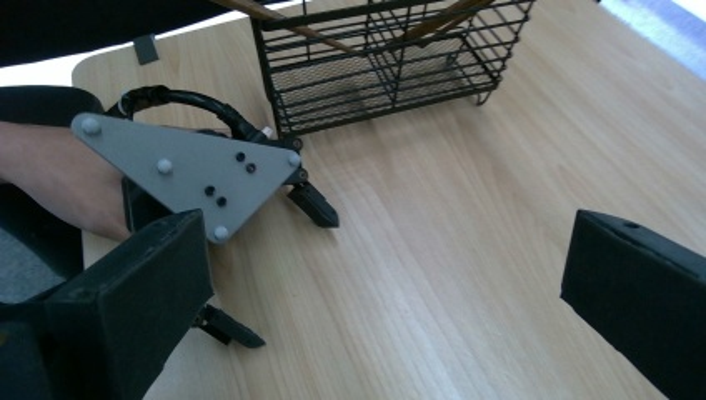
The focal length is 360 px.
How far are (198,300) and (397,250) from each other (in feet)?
0.67

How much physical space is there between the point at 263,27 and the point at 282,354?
0.20 meters

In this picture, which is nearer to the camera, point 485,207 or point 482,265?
point 482,265

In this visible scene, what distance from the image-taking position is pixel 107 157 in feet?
0.46

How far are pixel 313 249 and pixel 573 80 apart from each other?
12.56 inches

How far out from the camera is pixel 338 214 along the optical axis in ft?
0.95

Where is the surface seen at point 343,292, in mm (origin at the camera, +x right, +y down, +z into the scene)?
(-5, 65, 258)

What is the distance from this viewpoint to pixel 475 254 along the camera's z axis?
10.66 inches

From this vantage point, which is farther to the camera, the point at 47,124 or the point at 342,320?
the point at 47,124

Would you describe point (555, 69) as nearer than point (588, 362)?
No

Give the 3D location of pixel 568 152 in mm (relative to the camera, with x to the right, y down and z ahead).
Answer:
(195, -43, 322)

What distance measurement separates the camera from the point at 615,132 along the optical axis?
0.34 m

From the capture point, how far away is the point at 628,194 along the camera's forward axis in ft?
0.98

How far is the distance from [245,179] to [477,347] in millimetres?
184

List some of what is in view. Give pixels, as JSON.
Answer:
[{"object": "basket", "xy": [392, 64]}]

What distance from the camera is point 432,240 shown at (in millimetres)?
277

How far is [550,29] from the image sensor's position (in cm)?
41.5

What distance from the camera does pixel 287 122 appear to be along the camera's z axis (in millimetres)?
325
